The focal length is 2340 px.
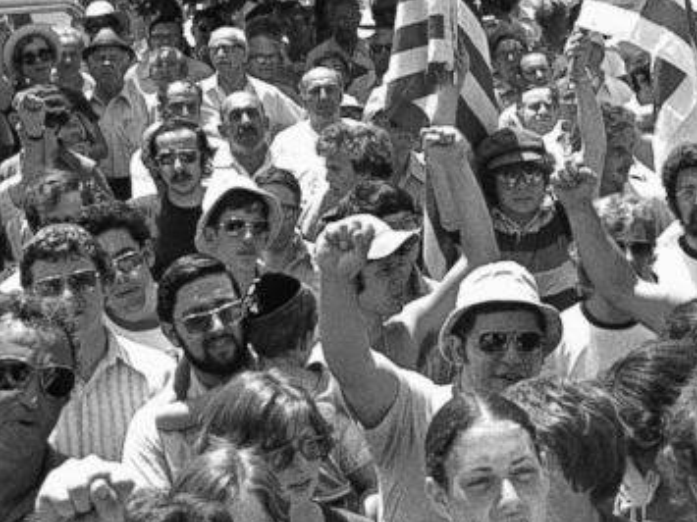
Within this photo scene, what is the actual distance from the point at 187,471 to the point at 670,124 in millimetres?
4488

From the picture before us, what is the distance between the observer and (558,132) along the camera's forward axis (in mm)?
10346

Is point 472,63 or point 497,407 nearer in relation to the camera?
point 497,407

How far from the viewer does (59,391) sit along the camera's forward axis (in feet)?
17.5

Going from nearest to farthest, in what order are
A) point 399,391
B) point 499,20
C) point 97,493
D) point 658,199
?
1. point 97,493
2. point 399,391
3. point 658,199
4. point 499,20

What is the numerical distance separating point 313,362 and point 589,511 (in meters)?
1.50

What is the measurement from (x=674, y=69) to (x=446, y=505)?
436 cm

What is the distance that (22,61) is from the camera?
11.2 meters

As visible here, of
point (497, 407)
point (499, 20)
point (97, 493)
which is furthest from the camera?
point (499, 20)

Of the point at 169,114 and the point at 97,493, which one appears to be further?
the point at 169,114

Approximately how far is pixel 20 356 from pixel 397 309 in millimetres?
1872

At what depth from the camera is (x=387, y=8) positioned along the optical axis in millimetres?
15427

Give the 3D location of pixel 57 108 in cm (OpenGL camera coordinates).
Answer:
(-114, 60, -926)

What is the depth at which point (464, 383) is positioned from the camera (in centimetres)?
571

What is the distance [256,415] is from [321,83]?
5.98 metres

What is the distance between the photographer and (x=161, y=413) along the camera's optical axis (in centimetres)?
549

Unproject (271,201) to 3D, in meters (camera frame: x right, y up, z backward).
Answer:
(-0.24, 0.19, -7.26)

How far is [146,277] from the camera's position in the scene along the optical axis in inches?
272

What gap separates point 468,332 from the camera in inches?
225

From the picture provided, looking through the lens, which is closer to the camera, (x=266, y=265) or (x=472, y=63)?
(x=266, y=265)

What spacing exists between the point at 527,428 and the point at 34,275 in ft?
7.55

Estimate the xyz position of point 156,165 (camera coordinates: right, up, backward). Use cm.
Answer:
(-67, 33, -827)

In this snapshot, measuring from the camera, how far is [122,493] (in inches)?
138
